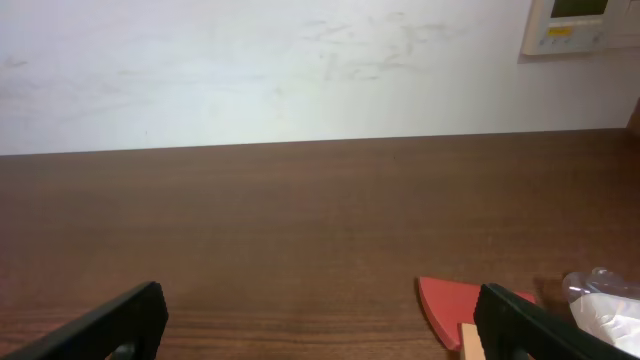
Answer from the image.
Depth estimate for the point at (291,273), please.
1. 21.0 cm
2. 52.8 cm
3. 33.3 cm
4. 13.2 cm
3.
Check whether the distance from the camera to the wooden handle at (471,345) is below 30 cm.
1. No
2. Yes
2.
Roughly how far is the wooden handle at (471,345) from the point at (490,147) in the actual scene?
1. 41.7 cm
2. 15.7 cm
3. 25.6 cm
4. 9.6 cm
1.
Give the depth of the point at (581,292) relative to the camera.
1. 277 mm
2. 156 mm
1.
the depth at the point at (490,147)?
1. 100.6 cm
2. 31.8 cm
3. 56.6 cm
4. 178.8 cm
3.
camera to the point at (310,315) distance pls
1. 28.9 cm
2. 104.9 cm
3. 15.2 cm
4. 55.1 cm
1.
